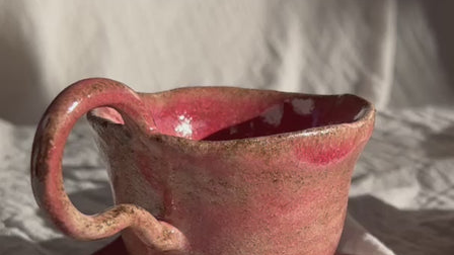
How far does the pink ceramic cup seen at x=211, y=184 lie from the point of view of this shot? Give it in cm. 51.5 centimeters.
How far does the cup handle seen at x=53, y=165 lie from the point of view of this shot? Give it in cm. 49.8 centimeters.
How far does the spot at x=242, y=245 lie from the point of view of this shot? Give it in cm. 52.9 centimeters.
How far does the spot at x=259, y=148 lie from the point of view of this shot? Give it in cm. 50.8 centimeters.
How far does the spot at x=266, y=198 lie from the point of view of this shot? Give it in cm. 52.2 centimeters.
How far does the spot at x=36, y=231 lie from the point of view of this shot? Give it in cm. 66.0 centimeters.
